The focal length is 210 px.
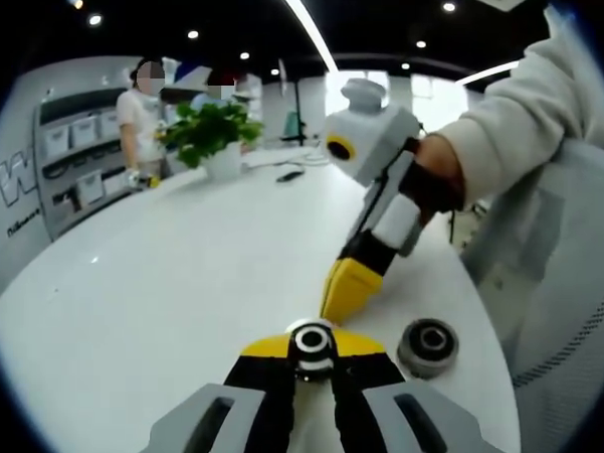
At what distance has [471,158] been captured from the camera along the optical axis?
133 millimetres

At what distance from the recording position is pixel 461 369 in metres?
0.09

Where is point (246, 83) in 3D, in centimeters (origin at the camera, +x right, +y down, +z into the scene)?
(-119.5, -306.5, 371.2)

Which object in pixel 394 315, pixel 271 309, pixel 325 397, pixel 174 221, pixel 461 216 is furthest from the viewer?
pixel 461 216

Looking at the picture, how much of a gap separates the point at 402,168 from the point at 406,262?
117 mm

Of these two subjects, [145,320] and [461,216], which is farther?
[461,216]

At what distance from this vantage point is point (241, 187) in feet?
1.88

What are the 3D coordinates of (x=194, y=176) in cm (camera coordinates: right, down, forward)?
(-52.3, -24.6, 92.7)

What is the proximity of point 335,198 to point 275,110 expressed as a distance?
5.33 m

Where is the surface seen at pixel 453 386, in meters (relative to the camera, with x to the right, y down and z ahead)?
(0.097, 0.101, 0.081)

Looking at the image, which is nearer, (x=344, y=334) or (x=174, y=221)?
(x=344, y=334)

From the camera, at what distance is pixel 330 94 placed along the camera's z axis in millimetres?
4568

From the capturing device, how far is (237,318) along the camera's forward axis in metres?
0.16

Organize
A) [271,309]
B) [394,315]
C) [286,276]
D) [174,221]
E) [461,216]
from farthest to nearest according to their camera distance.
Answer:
[461,216]
[174,221]
[286,276]
[271,309]
[394,315]

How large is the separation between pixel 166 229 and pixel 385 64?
578.3 centimetres

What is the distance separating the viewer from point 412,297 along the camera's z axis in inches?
6.48

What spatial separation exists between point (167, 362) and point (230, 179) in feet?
2.20

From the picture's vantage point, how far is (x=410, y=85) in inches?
154.31

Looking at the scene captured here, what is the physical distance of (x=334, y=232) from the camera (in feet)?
0.95

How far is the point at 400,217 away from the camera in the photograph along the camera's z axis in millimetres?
125

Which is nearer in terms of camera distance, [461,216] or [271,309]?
[271,309]

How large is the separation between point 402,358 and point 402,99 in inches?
223.25

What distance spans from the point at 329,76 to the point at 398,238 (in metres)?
5.74
